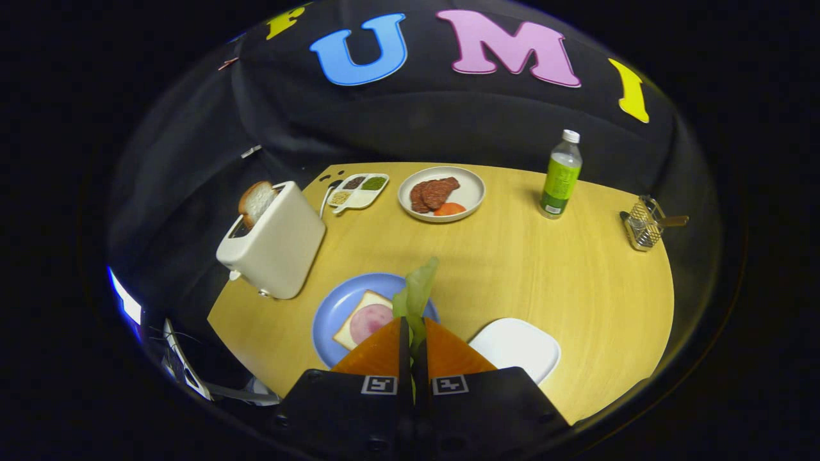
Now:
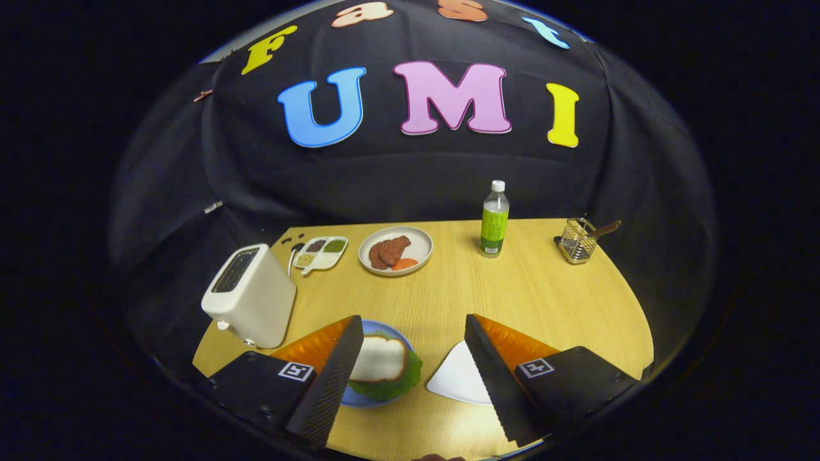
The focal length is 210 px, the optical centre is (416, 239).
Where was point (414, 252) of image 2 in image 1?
[463, 197]
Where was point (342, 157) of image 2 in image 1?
[388, 92]
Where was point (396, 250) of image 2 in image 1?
[442, 192]
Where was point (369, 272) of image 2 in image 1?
[408, 215]
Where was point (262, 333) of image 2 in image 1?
[278, 282]
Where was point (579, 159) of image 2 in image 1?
[650, 137]
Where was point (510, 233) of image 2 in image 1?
[575, 195]
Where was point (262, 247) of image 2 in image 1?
[288, 186]
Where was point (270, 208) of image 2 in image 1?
[310, 147]
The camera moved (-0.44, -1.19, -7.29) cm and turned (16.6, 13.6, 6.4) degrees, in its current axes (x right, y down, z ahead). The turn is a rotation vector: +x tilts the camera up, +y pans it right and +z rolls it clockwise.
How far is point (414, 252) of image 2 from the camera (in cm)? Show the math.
Same point in image 1: (463, 197)
Lens distortion: small
Corrected for the turn = (463, 197) rotated by (-16.6, -13.6, -6.4) degrees = (410, 257)
Parallax in y = 257 - 252 = 5 px, too small to triangulate
Estimated depth: about 55.6 cm
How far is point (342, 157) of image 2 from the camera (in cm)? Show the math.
Same point in image 1: (388, 92)
Lens distortion: too large to triangulate
Estimated depth: about 62.3 cm
